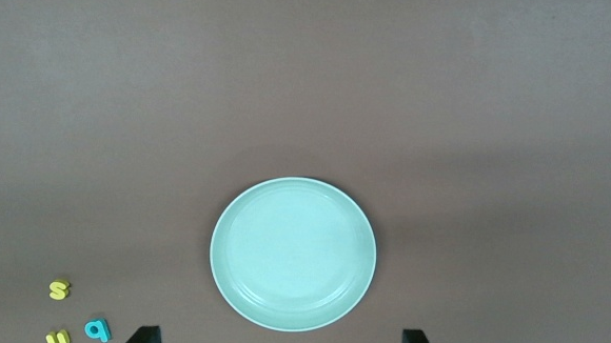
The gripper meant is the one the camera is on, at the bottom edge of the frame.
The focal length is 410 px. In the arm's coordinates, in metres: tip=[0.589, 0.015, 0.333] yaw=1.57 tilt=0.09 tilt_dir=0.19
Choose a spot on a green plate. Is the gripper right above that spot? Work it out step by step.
Green plate: pixel (292, 254)
Spot straight below the gripper: (295, 184)
Gap right in the picture ≈ -0.007 m
Gap up in the picture ≈ -0.091 m
Picture right, in the arm's axes = (cos(yaw), sin(yaw)) = (cos(1.57), sin(1.57)) = (0.001, 1.000)
Picture up, in the arm's axes = (-sin(yaw), cos(yaw)) = (-1.000, 0.001)
Move = gap right × picture right + gap up × picture up = -0.007 × (0.001, 1.000) + (-0.091) × (-1.000, 0.001) = (0.091, -0.007) m
New position = tip + move = (0.589, 0.015) + (0.091, -0.007) = (0.680, 0.008) m
Length of the move = √(0.091² + (-0.007)²) = 0.091 m
Lined up (within 0.02 m)? 0.091 ≥ 0.02, so no
